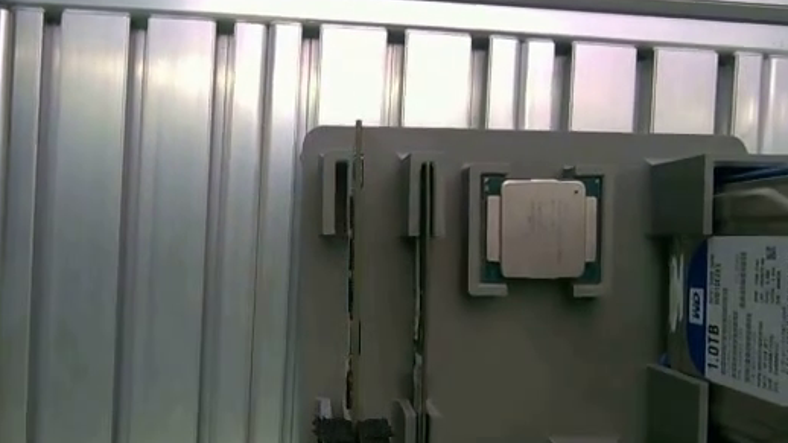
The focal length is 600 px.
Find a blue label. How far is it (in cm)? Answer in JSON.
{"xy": [697, 296], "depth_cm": 25.1}
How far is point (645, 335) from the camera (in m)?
0.28
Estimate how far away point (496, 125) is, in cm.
28.2
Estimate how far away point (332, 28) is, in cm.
27.9
